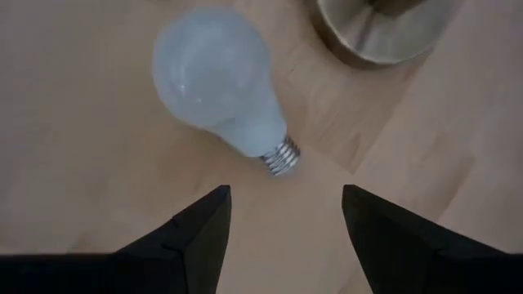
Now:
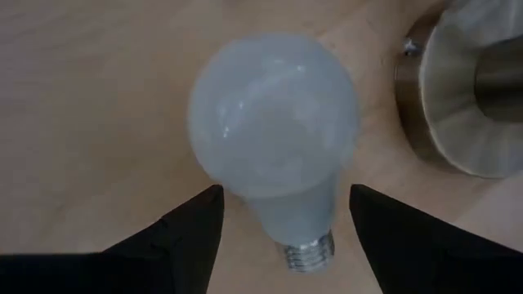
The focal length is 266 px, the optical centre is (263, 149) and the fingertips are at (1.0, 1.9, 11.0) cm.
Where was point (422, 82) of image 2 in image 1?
[323, 8]
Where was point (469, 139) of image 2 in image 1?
[384, 37]
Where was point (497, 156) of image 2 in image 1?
[407, 40]
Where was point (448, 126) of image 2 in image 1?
[355, 33]
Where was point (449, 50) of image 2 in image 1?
out of view
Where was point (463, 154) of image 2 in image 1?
[383, 51]
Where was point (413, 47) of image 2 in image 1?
out of view
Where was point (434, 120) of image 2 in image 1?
[343, 34]
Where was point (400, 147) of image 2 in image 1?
[331, 65]
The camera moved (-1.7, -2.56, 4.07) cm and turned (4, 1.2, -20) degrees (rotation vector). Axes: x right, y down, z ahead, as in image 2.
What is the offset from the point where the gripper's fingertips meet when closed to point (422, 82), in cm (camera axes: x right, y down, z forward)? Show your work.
Same point in image 1: (323, 8)
Lens distortion: small
Without the rotation = (323, 8) rotated by (-4, -1.2, 20) degrees = (355, 58)
Disparity in x = 355 - 422 = -67 px
Pixels from centre = 355 - 263 = 92 px
Depth = (focal length · move right - pixels from centre · move ahead) / disparity = (266 · (-1.7) - 92 · 4.07) / (-67) = (-452.2 - 374.44) / (-67) = -826.64 / (-67) = 12.3 cm
Right of the camera = (x - centre x) · depth / focal length = (422 - 263) · 12.3 / 266 = 7.4 cm
Down from the camera = (y - centre y) · depth / focal length = (82 - 149) · 12.3 / 266 = -3.1 cm
Offset = (right, down, depth) - fingertips = (7.4, -3.1, 12.3) - (1.0, 1.9, 11.0) = (6.4, -5.0, 1.3) cm
If I closed now, would that point be between the fingertips? no
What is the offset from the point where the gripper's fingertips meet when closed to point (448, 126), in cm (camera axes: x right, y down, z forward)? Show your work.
Same point in image 1: (355, 33)
Lens distortion: small
Without the rotation = (355, 33) rotated by (-4, -1.2, 20) degrees = (377, 91)
Disparity in x = 377 - 448 = -71 px
Pixels from centre = 377 - 263 = 114 px
Depth = (focal length · move right - pixels from centre · move ahead) / disparity = (266 · (-1.7) - 114 · 4.07) / (-71) = (-452.2 - 463.98) / (-71) = -916.18 / (-71) = 12.9 cm
Right of the camera ≈ 9.1 cm
Down from the camera ≈ -1.2 cm
Offset = (right, down, depth) - fingertips = (9.1, -1.2, 12.9) - (1.0, 1.9, 11.0) = (8.1, -3.1, 1.9) cm
If I closed now, would that point be between the fingertips? no
